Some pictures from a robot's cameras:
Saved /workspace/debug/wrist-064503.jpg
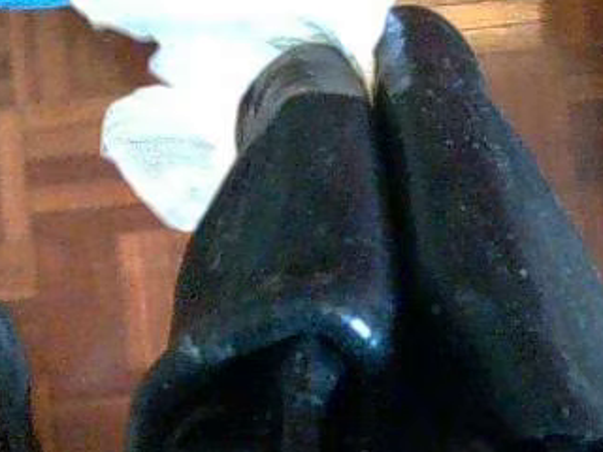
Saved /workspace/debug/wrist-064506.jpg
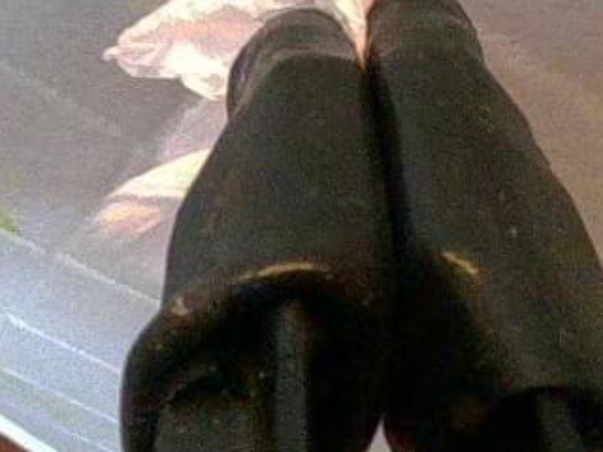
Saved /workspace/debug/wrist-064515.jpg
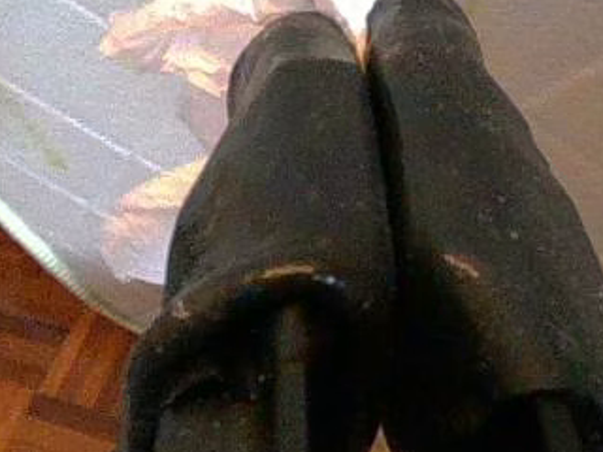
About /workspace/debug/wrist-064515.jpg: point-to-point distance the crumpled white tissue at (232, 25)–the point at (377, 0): 2.2 cm.
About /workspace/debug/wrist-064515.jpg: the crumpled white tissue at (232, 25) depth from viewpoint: 10.4 cm.
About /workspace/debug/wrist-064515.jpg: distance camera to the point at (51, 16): 36.8 cm.
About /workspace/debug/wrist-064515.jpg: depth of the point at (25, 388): 84.1 cm.
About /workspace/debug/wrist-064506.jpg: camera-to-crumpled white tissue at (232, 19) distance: 12.7 cm.
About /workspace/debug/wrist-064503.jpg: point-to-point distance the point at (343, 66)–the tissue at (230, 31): 2.5 cm.
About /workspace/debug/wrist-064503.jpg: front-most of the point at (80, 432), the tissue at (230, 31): The tissue at (230, 31).
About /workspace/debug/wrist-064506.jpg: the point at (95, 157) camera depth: 19.5 cm.
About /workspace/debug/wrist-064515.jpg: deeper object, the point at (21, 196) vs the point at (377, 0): The point at (21, 196).
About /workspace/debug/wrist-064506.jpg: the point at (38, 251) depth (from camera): 26.5 cm.
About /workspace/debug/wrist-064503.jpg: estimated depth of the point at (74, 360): 69.9 cm.
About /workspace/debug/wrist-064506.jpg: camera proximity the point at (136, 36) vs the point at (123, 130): The point at (136, 36).
